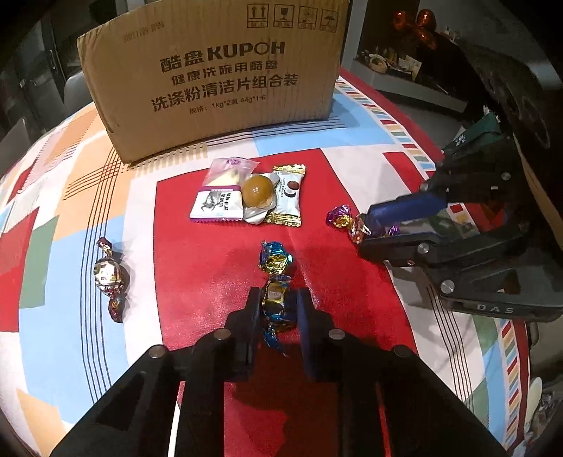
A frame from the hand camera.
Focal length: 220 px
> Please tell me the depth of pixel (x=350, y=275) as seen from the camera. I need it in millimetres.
139 millimetres
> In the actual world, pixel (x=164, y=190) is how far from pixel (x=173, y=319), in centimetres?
11.0 centimetres
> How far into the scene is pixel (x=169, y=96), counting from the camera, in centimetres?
13.6 centimetres
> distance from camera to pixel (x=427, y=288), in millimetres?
135 millimetres
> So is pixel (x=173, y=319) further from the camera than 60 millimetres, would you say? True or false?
true
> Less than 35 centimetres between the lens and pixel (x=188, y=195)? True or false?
true
